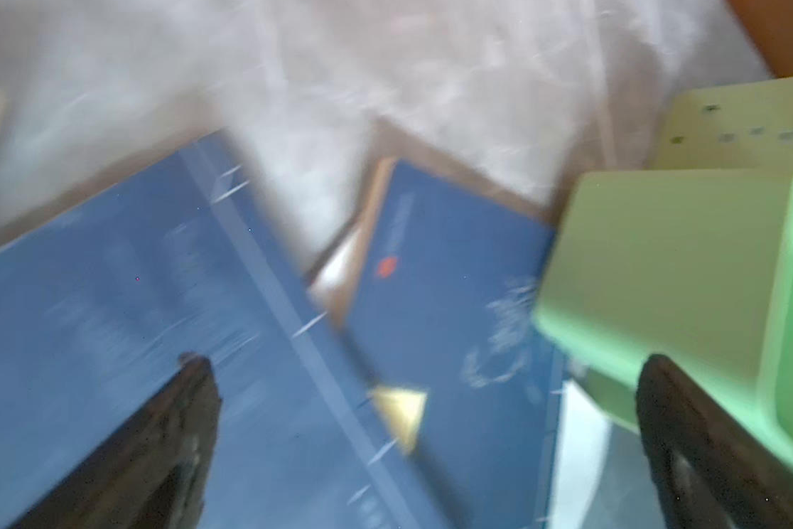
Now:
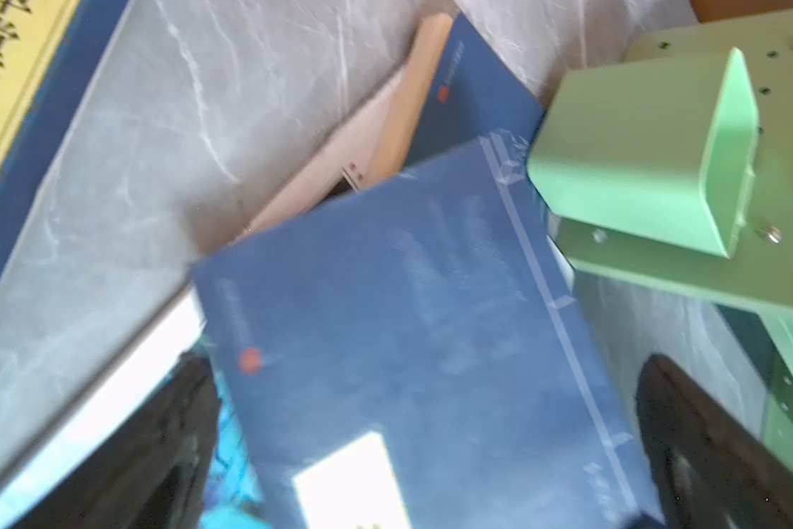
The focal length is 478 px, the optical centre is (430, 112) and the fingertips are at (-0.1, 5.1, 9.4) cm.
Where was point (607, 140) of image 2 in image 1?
[631, 294]
